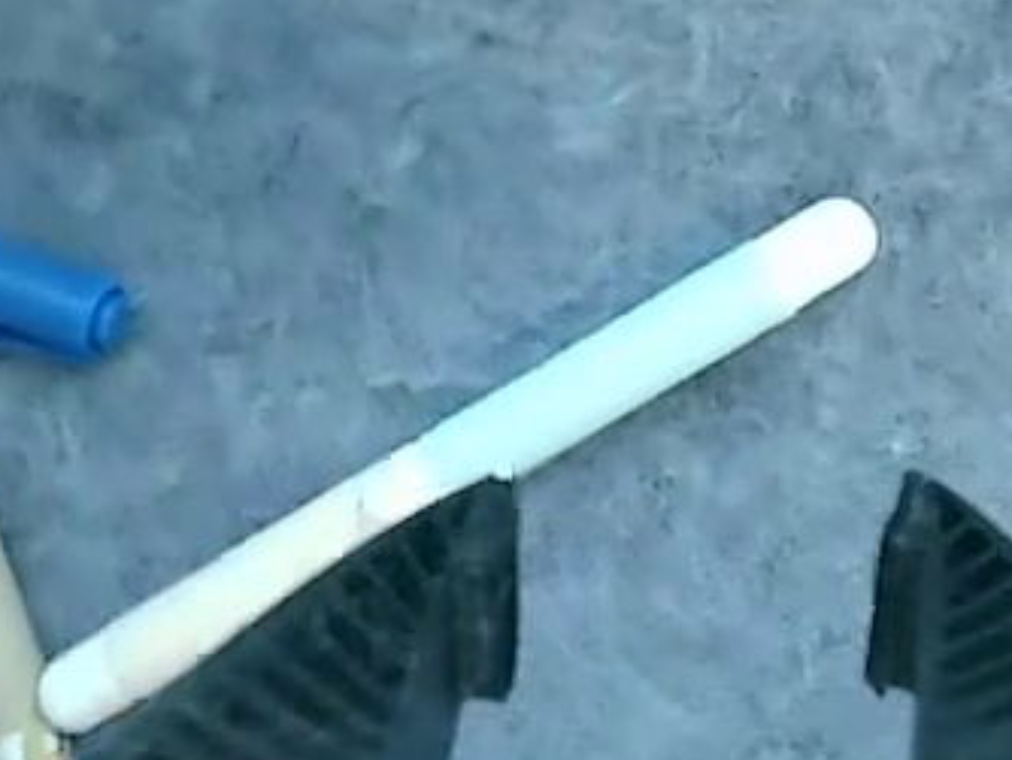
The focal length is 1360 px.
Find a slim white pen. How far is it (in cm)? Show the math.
Pixel: (743, 295)
Edge pixels: (43, 709), (870, 220)
Size in the image = √((870 − 43)² + (709 − 220)²) = 961 px
True size ≈ 14.7 cm
Depth = focal length × true size / size in the image = 1360 × 14.7 / 961 = 20.8 cm
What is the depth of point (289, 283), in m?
0.210
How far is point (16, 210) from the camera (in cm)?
21.7
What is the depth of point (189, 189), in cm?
21.3
